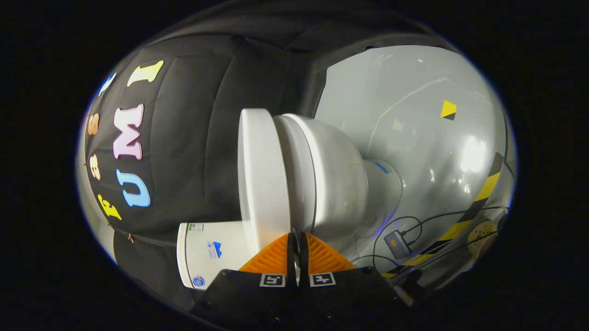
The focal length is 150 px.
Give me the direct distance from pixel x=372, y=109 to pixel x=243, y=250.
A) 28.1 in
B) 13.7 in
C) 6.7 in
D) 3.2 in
A)

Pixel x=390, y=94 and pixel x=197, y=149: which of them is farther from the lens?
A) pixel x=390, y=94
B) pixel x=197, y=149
B)

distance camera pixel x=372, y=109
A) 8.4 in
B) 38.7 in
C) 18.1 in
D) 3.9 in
C)

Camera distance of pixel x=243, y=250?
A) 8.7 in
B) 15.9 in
B)

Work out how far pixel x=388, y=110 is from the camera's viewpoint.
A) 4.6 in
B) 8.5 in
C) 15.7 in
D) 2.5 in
C)

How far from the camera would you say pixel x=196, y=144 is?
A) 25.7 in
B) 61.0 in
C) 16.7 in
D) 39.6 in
A)

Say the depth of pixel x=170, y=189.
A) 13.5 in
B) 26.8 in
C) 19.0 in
B)

